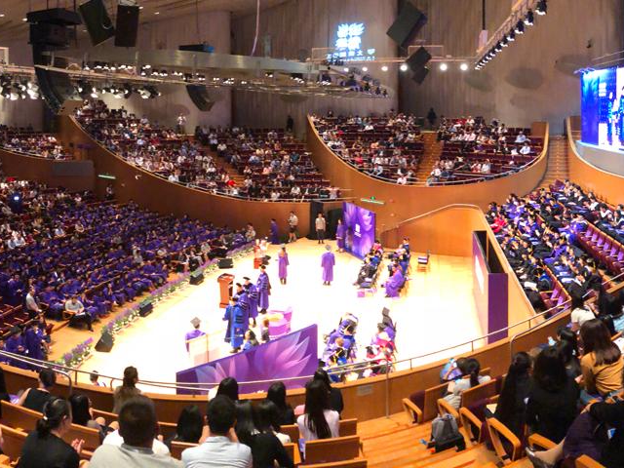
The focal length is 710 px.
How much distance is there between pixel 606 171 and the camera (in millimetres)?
20383

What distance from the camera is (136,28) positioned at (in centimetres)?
876

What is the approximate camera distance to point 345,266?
21.5 meters

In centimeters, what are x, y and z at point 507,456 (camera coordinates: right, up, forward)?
(137, -156, 509)

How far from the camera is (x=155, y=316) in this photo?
630 inches

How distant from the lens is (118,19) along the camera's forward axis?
8.53 metres

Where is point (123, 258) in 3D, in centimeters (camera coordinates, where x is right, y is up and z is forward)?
(-498, -66, 1839)

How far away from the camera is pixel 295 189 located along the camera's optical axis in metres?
26.3

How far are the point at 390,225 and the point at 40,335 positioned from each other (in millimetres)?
15141

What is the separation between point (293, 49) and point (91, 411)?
3040cm

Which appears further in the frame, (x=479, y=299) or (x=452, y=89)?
(x=452, y=89)

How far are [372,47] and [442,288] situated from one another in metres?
17.5

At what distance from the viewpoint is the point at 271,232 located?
25.4 m

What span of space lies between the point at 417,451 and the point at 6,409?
353 cm

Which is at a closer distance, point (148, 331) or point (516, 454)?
point (516, 454)

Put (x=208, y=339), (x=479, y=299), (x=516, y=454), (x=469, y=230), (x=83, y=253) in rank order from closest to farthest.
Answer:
(x=516, y=454), (x=208, y=339), (x=479, y=299), (x=83, y=253), (x=469, y=230)

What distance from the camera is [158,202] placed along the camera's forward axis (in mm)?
27496

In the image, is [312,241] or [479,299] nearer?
[479,299]

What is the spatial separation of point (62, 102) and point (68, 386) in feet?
17.0

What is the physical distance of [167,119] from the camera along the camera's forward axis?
34001 millimetres

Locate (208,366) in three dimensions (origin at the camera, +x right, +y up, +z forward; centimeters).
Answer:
(-137, -174, 926)

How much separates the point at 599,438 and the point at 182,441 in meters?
2.41

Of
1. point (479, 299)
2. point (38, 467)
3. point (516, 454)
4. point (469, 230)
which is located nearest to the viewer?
point (38, 467)
